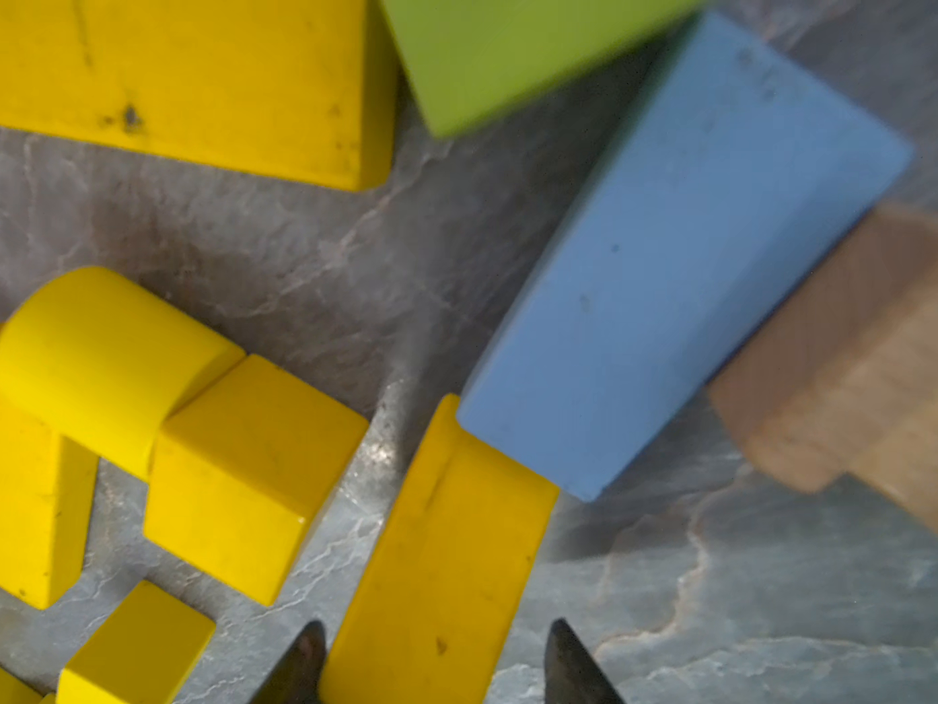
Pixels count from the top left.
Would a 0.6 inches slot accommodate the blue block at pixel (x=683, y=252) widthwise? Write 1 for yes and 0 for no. 0
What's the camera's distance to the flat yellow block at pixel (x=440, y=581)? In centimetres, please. The camera is 7.8 centimetres from the flat yellow block at pixel (x=440, y=581).
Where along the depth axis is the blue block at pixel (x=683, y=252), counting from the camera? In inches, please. Depth: 2.4 inches.
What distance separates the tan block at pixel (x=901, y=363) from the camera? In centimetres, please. Somewhere near 4.7 centimetres.
